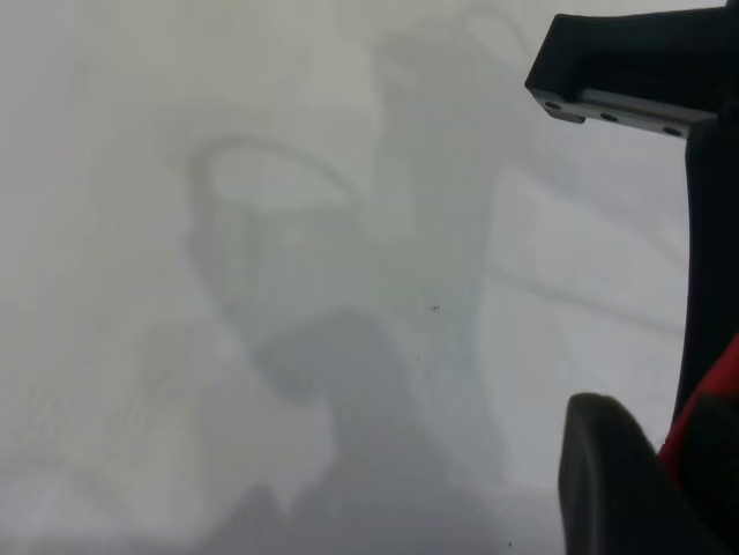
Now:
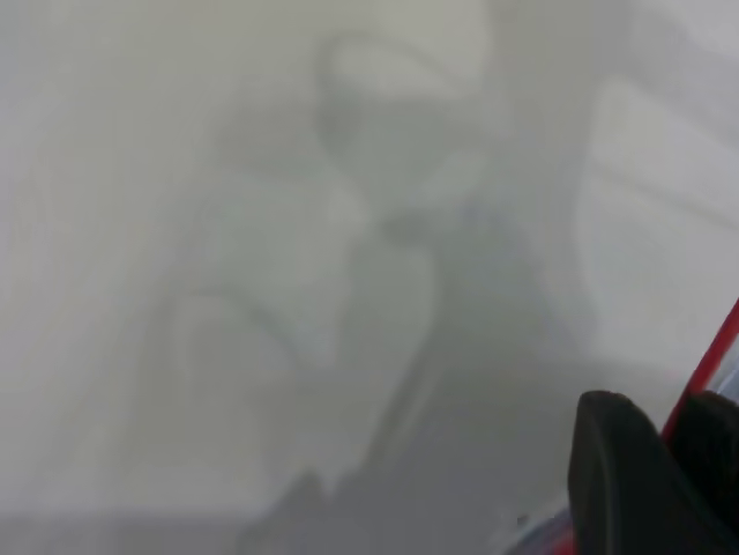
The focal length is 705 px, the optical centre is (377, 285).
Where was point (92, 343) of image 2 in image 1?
out of view
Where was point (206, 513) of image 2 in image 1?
out of view
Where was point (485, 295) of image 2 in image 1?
[374, 340]
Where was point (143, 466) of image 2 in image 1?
out of view
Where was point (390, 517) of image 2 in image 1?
out of view
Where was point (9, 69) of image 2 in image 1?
out of view
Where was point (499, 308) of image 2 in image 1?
[388, 354]
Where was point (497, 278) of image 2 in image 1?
[387, 322]
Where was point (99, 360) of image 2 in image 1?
out of view
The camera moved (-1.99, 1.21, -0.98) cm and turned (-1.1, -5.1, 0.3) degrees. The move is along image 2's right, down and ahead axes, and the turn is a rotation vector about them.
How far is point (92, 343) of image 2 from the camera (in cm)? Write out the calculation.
Match in image 1: out of view, so can't triangulate
Depth by eye ≈ 22.9 cm
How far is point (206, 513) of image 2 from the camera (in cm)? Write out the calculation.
Match in image 1: out of view, so can't triangulate
Depth by eye ≈ 22.4 cm
